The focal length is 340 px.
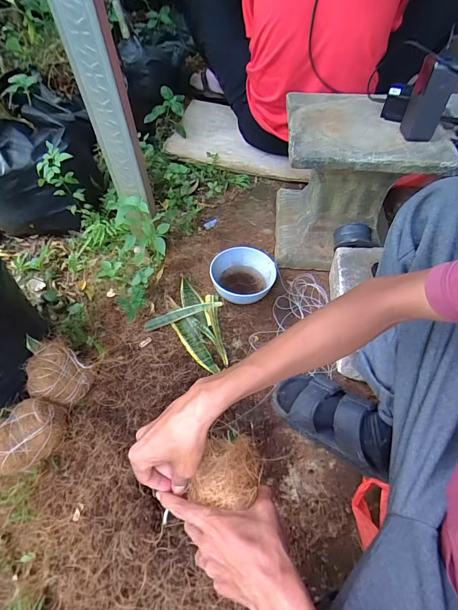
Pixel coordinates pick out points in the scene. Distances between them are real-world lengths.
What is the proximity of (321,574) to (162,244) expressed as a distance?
685 millimetres

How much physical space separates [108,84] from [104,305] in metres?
0.45

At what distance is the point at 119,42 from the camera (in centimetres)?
137.6

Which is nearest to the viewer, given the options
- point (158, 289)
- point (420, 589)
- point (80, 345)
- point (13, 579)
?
point (420, 589)

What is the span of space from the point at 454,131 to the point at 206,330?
67.5cm

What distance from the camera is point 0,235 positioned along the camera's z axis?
3.200 ft

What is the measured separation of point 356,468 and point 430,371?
0.28 metres

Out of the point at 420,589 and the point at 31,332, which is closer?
the point at 420,589

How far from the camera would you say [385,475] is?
1.846 ft

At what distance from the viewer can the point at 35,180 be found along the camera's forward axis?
815 mm

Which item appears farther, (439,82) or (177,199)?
(177,199)

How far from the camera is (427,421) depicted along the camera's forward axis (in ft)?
1.31

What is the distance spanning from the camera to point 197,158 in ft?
3.72

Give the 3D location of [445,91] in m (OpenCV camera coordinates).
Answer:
(0.376, -0.372, 0.596)

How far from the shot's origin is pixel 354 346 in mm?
361

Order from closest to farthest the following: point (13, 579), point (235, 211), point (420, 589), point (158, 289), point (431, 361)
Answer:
1. point (420, 589)
2. point (431, 361)
3. point (13, 579)
4. point (158, 289)
5. point (235, 211)

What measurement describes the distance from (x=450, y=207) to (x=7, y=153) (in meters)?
0.92

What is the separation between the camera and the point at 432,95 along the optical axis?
60.3 centimetres

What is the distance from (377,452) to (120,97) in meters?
0.74

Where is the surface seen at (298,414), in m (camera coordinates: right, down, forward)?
(0.122, 0.193, 0.604)

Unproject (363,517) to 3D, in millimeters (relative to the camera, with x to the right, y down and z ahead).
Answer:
(211, 334, 538)

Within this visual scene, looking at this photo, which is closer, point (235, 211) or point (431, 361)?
point (431, 361)

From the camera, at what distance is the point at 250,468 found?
1.230 feet
